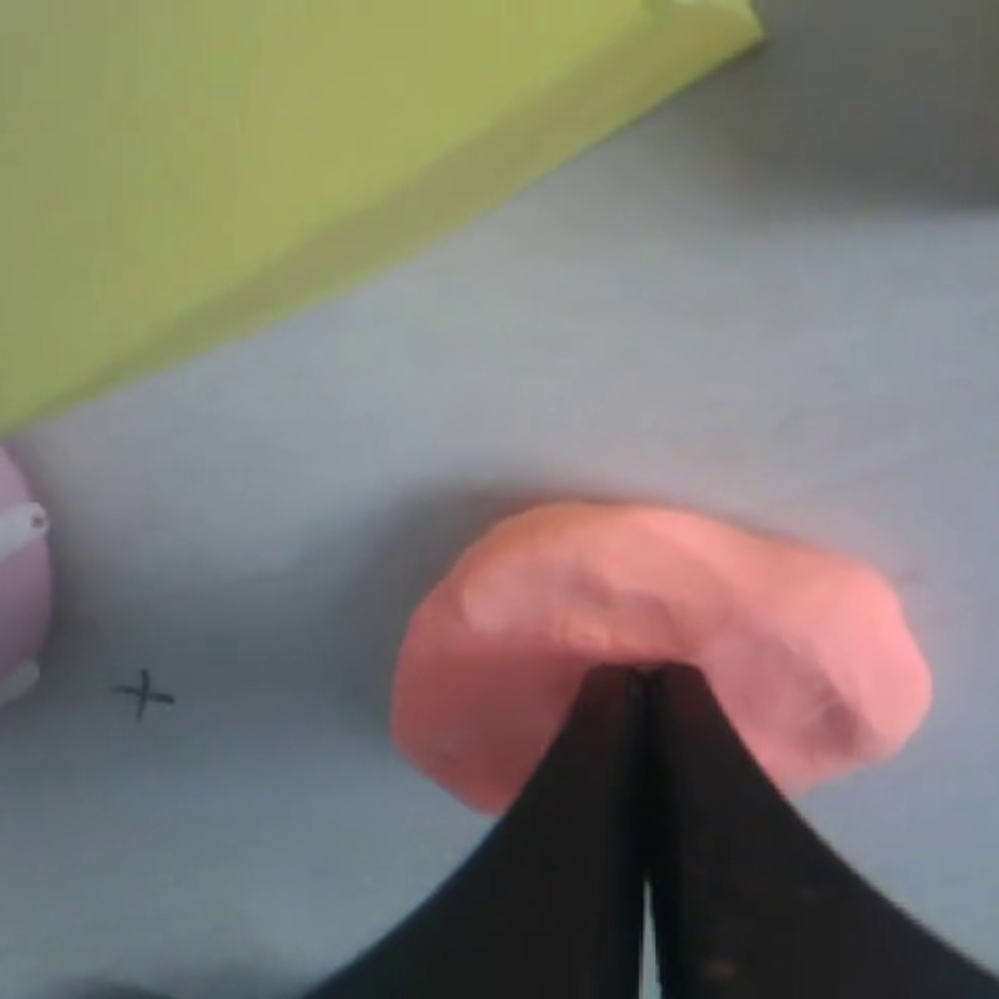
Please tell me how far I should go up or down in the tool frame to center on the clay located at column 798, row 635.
0.5 inches up
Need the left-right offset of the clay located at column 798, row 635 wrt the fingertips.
0.7 inches to the right
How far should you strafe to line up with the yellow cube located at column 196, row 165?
1.2 inches to the left
